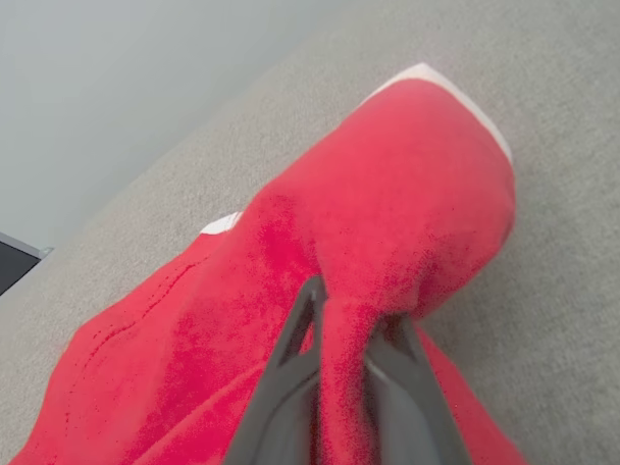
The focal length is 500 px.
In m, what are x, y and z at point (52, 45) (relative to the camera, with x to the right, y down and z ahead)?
(-0.319, -0.232, 0.645)

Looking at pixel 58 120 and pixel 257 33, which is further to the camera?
pixel 58 120

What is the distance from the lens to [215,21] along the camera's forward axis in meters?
0.625

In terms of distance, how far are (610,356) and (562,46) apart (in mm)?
118

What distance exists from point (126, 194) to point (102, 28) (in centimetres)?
31.3

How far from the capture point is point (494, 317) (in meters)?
0.144

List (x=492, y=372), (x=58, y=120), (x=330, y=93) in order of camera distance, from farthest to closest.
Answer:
(x=58, y=120) → (x=330, y=93) → (x=492, y=372)

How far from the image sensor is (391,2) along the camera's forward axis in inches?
11.42

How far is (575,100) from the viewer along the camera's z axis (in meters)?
0.163

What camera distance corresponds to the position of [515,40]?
19.7 cm

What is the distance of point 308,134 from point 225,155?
79 mm

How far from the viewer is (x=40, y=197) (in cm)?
84.2

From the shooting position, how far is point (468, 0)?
0.235 metres

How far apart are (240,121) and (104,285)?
0.141m

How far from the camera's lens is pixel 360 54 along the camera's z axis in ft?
0.910

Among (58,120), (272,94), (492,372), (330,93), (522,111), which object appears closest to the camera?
(492,372)

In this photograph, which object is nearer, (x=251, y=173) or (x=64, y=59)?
(x=251, y=173)

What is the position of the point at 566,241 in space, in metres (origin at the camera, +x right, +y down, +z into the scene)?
(0.074, 0.003, 0.141)

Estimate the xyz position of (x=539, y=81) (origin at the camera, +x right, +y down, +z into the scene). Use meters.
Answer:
(0.083, -0.055, 0.177)

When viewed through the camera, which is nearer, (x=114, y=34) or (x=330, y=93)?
(x=330, y=93)

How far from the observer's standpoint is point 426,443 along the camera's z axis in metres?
0.061

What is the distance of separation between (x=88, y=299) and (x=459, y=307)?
278 mm

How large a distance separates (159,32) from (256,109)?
1.226 ft
